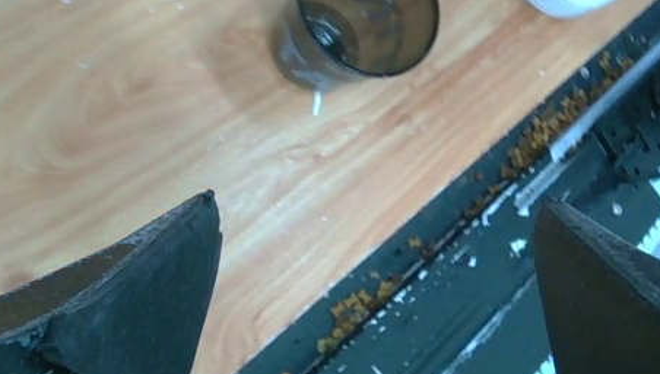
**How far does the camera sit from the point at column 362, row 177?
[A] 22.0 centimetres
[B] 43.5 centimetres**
[B]

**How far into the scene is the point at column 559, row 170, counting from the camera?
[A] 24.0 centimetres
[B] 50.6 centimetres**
[B]

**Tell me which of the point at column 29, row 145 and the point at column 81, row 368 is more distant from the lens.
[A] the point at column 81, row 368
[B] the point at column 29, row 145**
[B]

